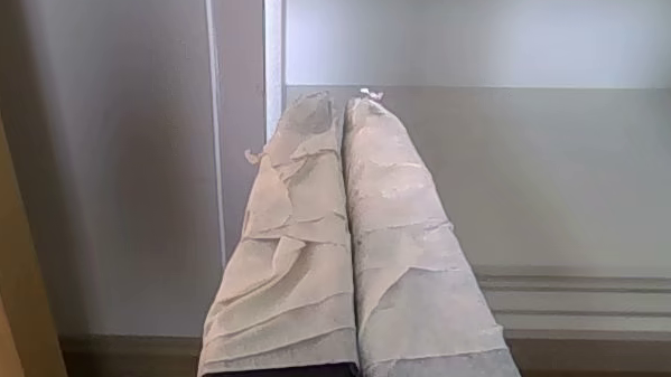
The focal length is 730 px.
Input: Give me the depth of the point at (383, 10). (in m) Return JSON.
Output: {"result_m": 1.259}
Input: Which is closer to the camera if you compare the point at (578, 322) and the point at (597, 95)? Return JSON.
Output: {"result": "point at (578, 322)"}
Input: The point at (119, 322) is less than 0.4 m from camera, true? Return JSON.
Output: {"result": false}
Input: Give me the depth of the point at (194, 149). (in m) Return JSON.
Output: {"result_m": 0.698}
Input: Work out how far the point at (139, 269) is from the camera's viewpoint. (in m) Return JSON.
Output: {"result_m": 0.807}
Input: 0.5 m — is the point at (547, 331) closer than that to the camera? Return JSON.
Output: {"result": false}
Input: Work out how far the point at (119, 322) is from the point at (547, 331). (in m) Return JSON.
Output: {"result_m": 0.520}
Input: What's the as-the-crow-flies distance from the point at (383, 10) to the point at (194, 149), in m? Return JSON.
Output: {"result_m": 0.659}
